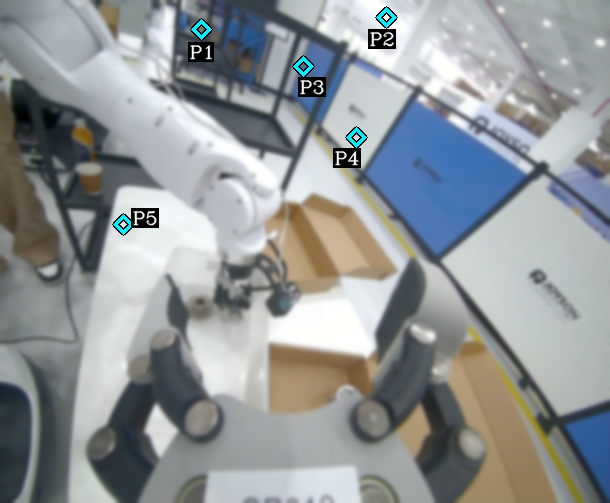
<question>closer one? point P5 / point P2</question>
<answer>point P5</answer>
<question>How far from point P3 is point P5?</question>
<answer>about 3.95 metres</answer>
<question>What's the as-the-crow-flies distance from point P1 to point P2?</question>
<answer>about 2.94 metres</answer>
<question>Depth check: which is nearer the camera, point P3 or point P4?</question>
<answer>point P4</answer>
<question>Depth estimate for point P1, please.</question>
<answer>about 2.76 metres</answer>
